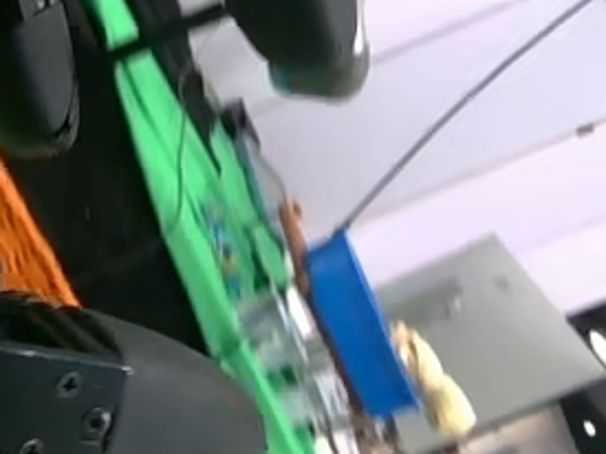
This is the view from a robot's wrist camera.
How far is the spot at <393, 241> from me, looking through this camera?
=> 2.20 meters.
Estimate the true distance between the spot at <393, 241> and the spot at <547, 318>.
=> 0.67 meters.
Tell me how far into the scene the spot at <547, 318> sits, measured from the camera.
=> 1.57 meters.
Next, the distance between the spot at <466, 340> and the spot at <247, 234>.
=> 0.44 meters.
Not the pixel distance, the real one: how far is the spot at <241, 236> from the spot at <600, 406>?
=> 4.29 meters.
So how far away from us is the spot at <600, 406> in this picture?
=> 5.19 meters.
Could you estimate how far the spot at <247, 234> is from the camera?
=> 1.46 meters.
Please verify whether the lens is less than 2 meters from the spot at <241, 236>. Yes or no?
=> Yes.
